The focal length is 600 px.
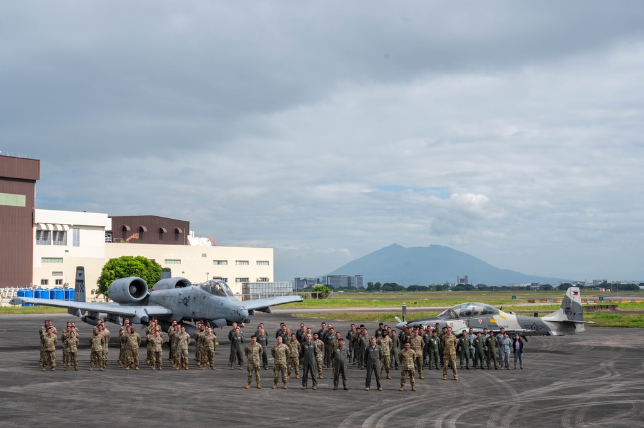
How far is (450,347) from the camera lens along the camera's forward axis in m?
19.7

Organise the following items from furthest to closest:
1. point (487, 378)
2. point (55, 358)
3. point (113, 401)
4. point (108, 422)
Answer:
point (55, 358)
point (487, 378)
point (113, 401)
point (108, 422)

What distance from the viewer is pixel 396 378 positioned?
19.8 metres

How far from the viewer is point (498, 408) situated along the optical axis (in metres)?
14.6

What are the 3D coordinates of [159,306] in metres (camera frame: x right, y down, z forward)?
(-7.97, 4.56, 29.20)

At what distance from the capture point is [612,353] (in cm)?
2692

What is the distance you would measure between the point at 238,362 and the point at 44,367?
6.91 m

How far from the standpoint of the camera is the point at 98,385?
17719mm

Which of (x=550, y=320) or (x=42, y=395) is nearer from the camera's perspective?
(x=42, y=395)

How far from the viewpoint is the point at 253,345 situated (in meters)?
17.6

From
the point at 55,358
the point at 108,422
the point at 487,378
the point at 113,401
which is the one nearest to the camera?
the point at 108,422

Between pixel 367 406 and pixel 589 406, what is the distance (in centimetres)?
554

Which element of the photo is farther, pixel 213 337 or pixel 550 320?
pixel 550 320

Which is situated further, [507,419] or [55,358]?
[55,358]

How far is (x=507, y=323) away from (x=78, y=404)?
18.3m

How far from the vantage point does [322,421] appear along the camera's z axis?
13.0m

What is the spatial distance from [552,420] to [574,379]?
6912 millimetres

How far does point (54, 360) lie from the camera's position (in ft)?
70.4

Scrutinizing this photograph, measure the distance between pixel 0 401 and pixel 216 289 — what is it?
515 inches

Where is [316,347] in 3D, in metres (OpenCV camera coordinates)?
(-0.18, 4.23, 18.80)

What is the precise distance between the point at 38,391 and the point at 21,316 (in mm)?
48510

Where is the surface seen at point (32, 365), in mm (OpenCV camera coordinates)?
(-10821, 5688, 22250)

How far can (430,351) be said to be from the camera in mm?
22141
